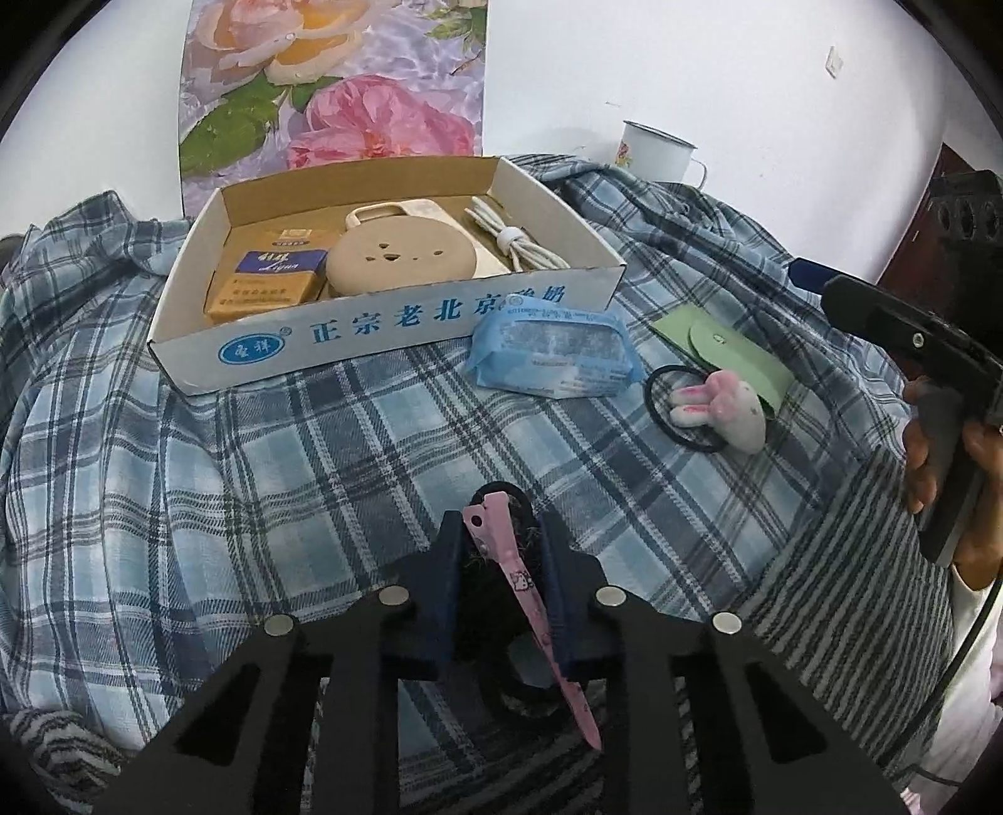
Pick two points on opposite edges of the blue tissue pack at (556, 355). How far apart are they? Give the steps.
Physical size ≈ 4.1 cm
Edges: (549, 398), (564, 308)
Apparent size = √((564 − 549)² + (398 − 308)²) = 91 px
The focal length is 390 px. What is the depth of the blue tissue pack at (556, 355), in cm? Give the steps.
Depth = focal length × physical size / apparent size = 390 × 4.1 / 91 = 17.6 cm
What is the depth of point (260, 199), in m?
0.218
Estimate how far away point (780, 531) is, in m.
0.148
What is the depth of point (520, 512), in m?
0.116
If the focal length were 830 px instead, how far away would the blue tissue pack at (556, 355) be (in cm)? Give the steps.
Depth = focal length × physical size / apparent size = 830 × 4.1 / 91 = 37.4 cm
